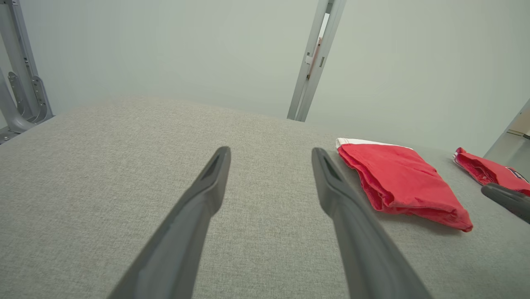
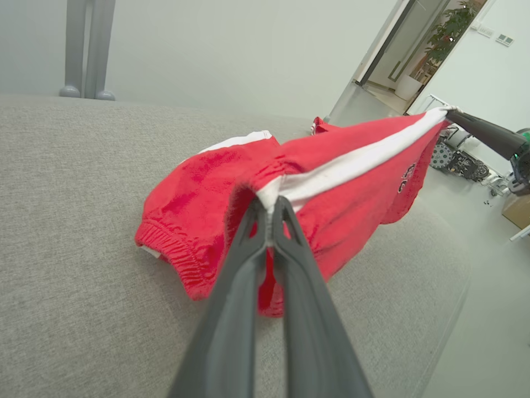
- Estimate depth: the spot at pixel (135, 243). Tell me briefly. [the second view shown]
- The spot at pixel (135, 243) sits 20.8 cm from the camera.
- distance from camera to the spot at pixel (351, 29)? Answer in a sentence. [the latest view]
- The camera sees the spot at pixel (351, 29) at a depth of 93.6 cm.
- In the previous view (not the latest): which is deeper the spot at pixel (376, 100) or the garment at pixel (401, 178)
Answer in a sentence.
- From the camera's viewpoint, the farther of the spot at pixel (376, 100) and the garment at pixel (401, 178) is the spot at pixel (376, 100).
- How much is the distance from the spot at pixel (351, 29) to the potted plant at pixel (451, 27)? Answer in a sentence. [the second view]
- The actual distance between the spot at pixel (351, 29) and the potted plant at pixel (451, 27) is close to 366.3 cm.
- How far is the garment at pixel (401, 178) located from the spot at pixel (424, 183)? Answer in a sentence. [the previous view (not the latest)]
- The garment at pixel (401, 178) and the spot at pixel (424, 183) are 4.2 cm apart.
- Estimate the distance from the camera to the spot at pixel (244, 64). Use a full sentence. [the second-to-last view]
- The distance between the camera and the spot at pixel (244, 64) comes out to 73.7 cm.
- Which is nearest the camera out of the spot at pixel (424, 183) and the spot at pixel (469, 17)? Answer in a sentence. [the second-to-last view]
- In the comparison between the spot at pixel (424, 183) and the spot at pixel (469, 17), the closer to the camera is the spot at pixel (424, 183).
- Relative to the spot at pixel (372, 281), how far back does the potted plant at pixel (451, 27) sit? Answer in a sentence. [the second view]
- From the viewpoint, the potted plant at pixel (451, 27) is farther than the spot at pixel (372, 281) by approximately 308.1 cm.
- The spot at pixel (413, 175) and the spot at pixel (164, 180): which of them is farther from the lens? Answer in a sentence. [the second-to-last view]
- From the camera's viewpoint, the farther of the spot at pixel (413, 175) and the spot at pixel (164, 180) is the spot at pixel (413, 175).
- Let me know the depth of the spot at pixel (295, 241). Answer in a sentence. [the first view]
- The distance between the lens and the spot at pixel (295, 241) is 22.0 cm.
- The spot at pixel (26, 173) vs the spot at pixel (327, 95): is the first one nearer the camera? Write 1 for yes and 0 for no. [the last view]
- 1
